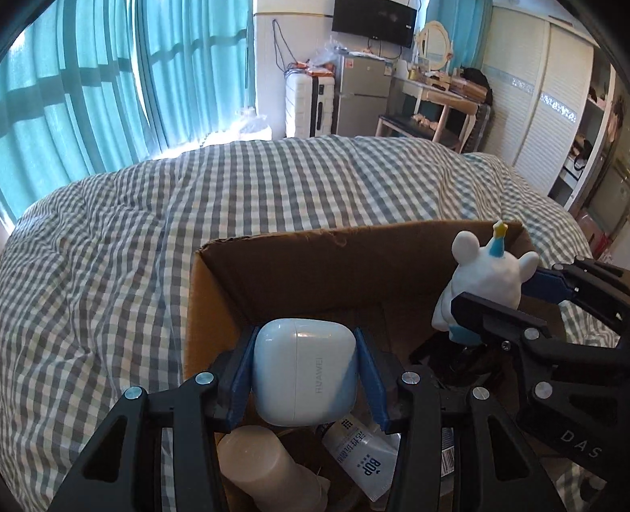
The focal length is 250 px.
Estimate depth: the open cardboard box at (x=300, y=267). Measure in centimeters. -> 14 cm.
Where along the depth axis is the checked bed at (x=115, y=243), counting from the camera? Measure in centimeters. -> 24 cm.
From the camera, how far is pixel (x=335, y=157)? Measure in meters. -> 0.36 m.
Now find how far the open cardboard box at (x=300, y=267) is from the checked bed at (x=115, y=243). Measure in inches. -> 10 in.
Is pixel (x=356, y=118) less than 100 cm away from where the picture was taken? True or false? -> False.
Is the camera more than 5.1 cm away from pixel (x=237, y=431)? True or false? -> True.
